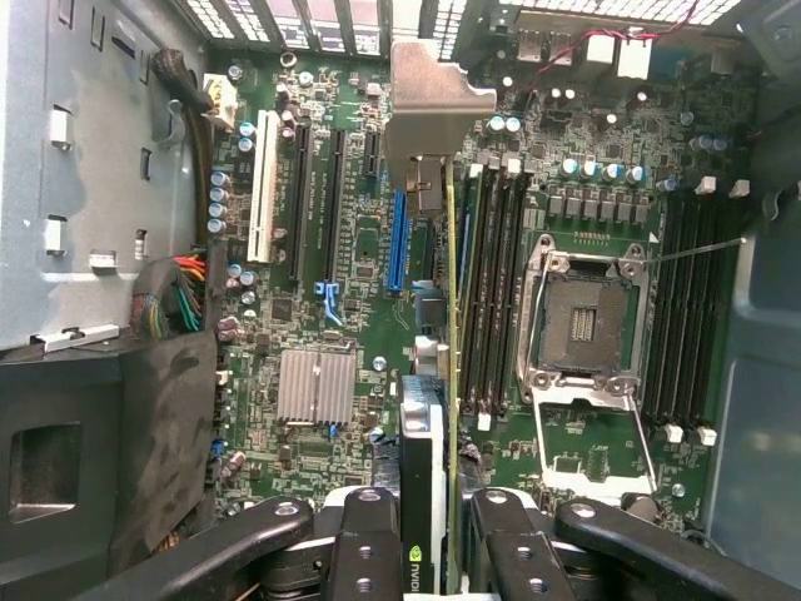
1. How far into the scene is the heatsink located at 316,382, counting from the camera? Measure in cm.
29.7 cm
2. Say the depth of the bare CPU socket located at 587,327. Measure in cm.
30.0 cm
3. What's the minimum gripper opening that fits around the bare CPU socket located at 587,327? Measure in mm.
49 mm
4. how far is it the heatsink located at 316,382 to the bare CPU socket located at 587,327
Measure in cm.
16.8 cm
